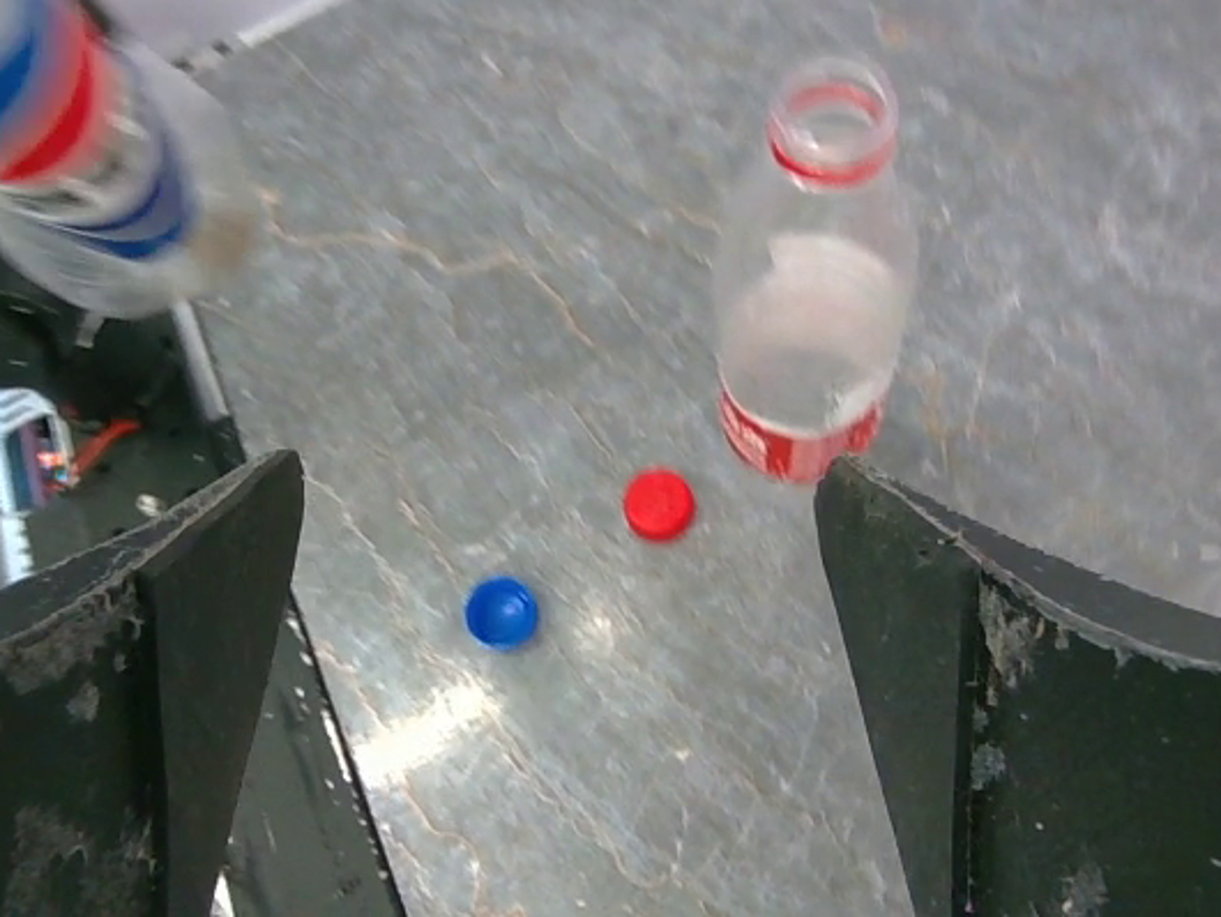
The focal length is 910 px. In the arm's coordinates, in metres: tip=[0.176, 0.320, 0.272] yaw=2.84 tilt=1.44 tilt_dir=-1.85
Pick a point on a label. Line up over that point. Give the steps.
Label: at (791, 457)
Going straight down, the gripper lands at: (664, 738)
Offset right in the image ≈ 0.058 m
Offset up in the image ≈ 0.085 m
Image right, in the arm's axes = (cos(yaw), sin(yaw)) = (cos(2.84), sin(2.84)) = (-0.955, 0.297)
Image up, in the arm's axes = (-sin(yaw), cos(yaw)) = (-0.297, -0.955)
Move = offset right · image right + offset up · image up = 0.058 · (-0.955, 0.297) + 0.085 · (-0.297, -0.955) = (-0.081, -0.064) m
Target = tip + move = (0.176, 0.320) + (-0.081, -0.064) = (0.095, 0.256) m
Distance to move = √((-0.081)² + (-0.064)²) = 0.103 m
Lined up before moving (within 0.02 m)? 0.103 ≥ 0.02, so no
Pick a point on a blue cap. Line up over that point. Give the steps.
Blue cap: at (498, 607)
Going straight down, the gripper lands at: (664, 738)
Offset right in the image ≈ -0.069 m
Offset up in the image ≈ 0.056 m
Image right, in the arm's axes = (cos(yaw), sin(yaw)) = (cos(2.84), sin(2.84)) = (-0.955, 0.297)
Image up, in the arm's axes = (-sin(yaw), cos(yaw)) = (-0.297, -0.955)
Move = offset right · image right + offset up · image up = -0.069 · (-0.955, 0.297) + 0.056 · (-0.297, -0.955) = (0.049, -0.074) m
Target = tip + move = (0.176, 0.320) + (0.049, -0.074) = (0.225, 0.246) m
Distance to move = √(0.049² + (-0.074)²) = 0.089 m
Lined up before moving (within 0.02 m)? 0.089 ≥ 0.02, so no
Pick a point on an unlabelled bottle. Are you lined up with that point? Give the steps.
Unlabelled bottle: at (816, 249)
Going straight down, the gripper lands at: (664, 738)
Offset right in the image ≈ 0.062 m
Offset up in the image ≈ 0.097 m
Image right, in the arm's axes = (cos(yaw), sin(yaw)) = (cos(2.84), sin(2.84)) = (-0.955, 0.297)
Image up, in the arm's axes = (-sin(yaw), cos(yaw)) = (-0.297, -0.955)
Move = offset right · image right + offset up · image up = 0.062 · (-0.955, 0.297) + 0.097 · (-0.297, -0.955) = (-0.088, -0.074) m
Target = tip + move = (0.176, 0.320) + (-0.088, -0.074) = (0.088, 0.246) m
Distance to move = √((-0.088)² + (-0.074)²) = 0.115 m
Lined up (within 0.02 m)? 0.115 ≥ 0.02, so no
